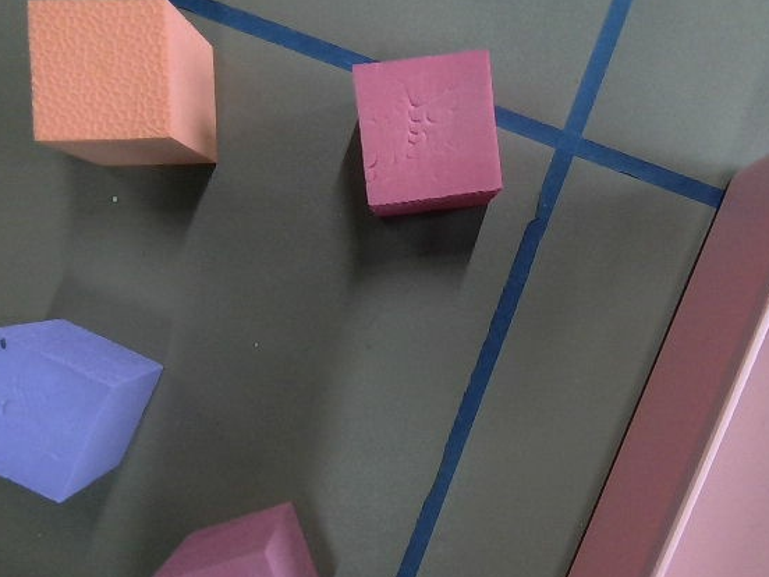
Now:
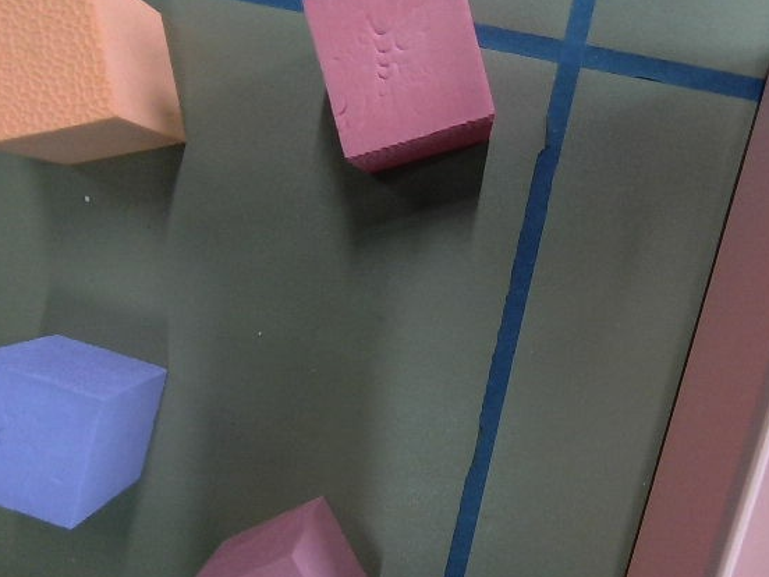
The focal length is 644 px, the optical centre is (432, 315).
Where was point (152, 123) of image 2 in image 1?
[194, 144]
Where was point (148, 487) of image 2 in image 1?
[126, 473]
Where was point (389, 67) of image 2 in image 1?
[418, 135]
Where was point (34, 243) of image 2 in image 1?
[56, 231]
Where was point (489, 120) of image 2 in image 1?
[495, 192]
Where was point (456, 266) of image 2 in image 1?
[443, 310]
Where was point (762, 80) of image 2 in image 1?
[722, 191]
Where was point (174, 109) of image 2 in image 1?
[212, 133]
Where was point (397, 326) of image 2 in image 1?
[383, 356]
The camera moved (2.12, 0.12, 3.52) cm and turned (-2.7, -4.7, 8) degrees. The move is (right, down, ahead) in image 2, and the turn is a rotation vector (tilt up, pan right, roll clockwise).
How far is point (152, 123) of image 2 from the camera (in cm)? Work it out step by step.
Same point in image 1: (194, 144)
Lens distortion: small
Without the rotation = (194, 144) rotated by (2.7, 4.7, -8) degrees = (227, 147)
Disparity in x = 227 - 152 = 75 px
Pixels from centre = 227 - 432 = -205 px
Depth = (focal length * move right - pixels from centre * move ahead) / disparity = (644 * 2.12 - (-205) * 3.52) / 75 = (1365.28 - (-721.6)) / 75 = 2086.88 / 75 = 27.8 cm
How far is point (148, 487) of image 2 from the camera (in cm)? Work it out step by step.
Same point in image 1: (126, 473)
Lens distortion: small
Without the rotation = (126, 473) rotated by (2.7, 4.7, -8) degrees = (213, 472)
Disparity in x = 213 - 148 = 65 px
Pixels from centre = 213 - 432 = -219 px
Depth = (focal length * move right - pixels from centre * move ahead) / disparity = (644 * 2.12 - (-219) * 3.52) / 65 = (1365.28 - (-770.88)) / 65 = 2136.16 / 65 = 32.9 cm
